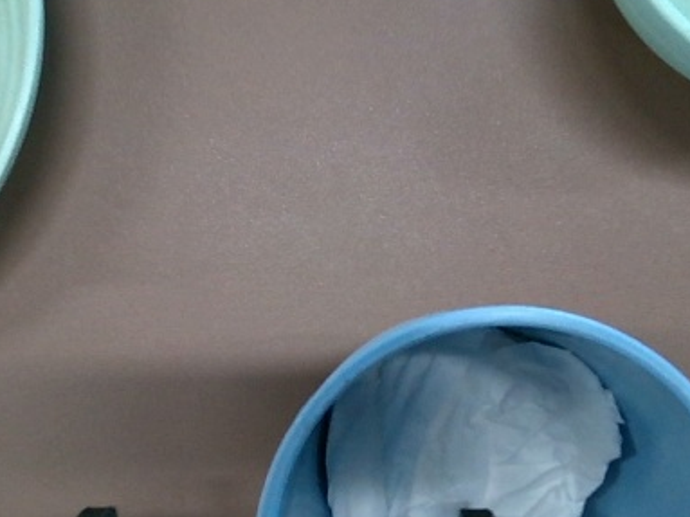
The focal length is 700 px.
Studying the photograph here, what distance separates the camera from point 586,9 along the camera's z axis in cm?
21.5

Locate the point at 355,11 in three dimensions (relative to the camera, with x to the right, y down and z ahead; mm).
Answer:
(3, -76, 217)

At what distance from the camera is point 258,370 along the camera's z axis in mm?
212

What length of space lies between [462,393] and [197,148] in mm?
111

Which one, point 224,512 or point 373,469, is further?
point 224,512

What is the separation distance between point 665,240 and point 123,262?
0.541 feet

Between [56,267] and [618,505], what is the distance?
170 mm

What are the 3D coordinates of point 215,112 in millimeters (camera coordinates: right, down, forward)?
(-40, -45, 217)

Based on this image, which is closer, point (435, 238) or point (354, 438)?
point (354, 438)

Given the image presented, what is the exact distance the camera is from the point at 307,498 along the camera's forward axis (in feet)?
0.53

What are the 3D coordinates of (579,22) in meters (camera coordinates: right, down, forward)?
(0.071, -0.072, 0.215)

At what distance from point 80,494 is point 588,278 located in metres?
0.17

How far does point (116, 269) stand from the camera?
215 mm

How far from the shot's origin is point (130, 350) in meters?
0.21

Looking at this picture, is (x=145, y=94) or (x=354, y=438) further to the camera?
(x=145, y=94)

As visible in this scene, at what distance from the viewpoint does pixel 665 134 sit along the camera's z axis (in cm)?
21.2

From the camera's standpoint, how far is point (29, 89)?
0.623ft

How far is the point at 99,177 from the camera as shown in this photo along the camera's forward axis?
0.711 feet

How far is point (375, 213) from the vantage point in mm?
214

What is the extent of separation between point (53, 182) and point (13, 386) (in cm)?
6.5

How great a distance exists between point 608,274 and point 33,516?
0.625 ft
